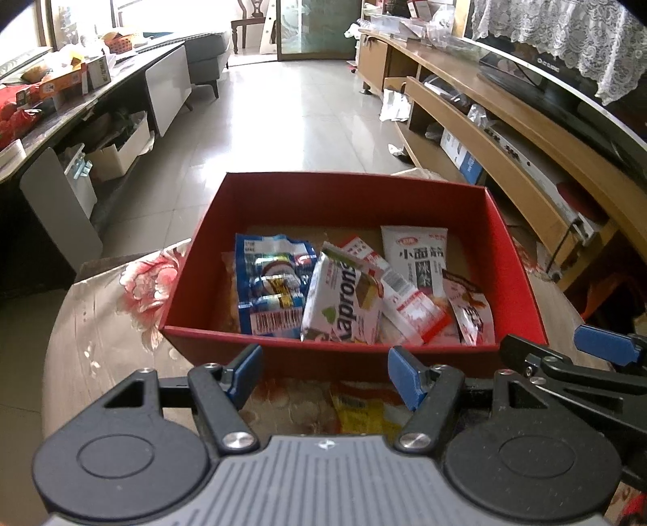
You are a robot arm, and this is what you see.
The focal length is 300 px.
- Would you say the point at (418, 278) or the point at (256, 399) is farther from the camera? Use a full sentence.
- Checking the point at (418, 278) against the point at (256, 399), the farther from the camera turns out to be the point at (418, 278).
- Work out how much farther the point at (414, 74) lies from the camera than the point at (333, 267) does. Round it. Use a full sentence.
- The additional distance from the camera to the point at (414, 74), beyond the point at (333, 267), is 75 centimeters.
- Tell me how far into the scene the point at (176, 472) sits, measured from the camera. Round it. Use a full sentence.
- The estimated depth of the point at (176, 472) from the camera is 5 centimeters.
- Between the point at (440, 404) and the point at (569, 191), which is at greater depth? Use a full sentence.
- Of the two, the point at (440, 404) and the point at (569, 191), the farther is the point at (569, 191).
